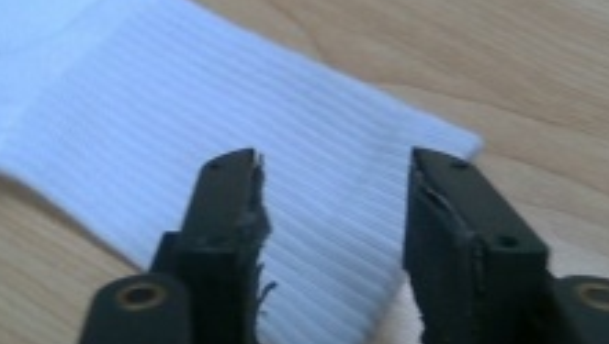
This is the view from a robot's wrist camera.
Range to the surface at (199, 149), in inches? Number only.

6.3

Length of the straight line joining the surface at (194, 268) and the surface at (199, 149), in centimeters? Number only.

9.2

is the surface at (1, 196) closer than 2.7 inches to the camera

no

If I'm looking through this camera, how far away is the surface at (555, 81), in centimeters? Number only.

16.5

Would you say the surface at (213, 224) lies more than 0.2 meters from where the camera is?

no

